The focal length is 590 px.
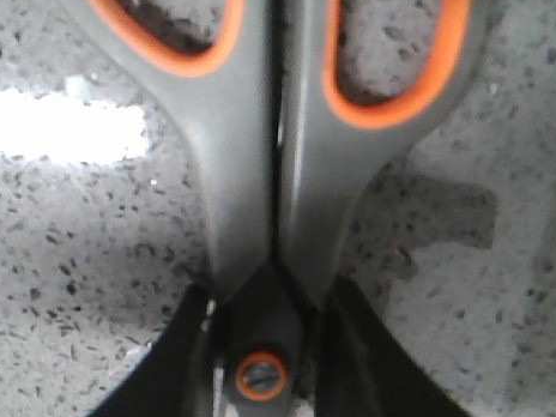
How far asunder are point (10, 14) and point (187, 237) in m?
0.054

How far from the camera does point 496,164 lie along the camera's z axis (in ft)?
0.389

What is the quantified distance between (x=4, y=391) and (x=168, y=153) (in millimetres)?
65

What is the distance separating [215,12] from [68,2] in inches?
1.01

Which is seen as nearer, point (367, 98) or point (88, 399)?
point (367, 98)

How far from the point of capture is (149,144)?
0.375ft

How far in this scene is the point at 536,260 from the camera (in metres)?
0.126

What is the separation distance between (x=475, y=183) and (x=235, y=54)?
55 mm

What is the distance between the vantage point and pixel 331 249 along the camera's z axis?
0.114 m

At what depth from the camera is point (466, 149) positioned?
4.62 inches

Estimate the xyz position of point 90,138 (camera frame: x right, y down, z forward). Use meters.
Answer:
(-0.037, -0.014, 0.113)

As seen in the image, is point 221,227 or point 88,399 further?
point 88,399

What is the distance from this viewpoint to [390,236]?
0.402ft

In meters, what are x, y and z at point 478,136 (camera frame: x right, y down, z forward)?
(0.039, -0.014, 0.117)

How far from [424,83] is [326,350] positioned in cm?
5.2

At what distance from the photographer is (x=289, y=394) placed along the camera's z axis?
123mm

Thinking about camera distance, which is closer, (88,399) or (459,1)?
(459,1)

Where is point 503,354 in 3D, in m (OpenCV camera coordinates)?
(0.049, 0.031, 0.132)

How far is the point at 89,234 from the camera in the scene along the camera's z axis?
0.394 ft

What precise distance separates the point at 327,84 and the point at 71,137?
0.166 ft

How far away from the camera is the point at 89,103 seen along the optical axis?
0.365ft
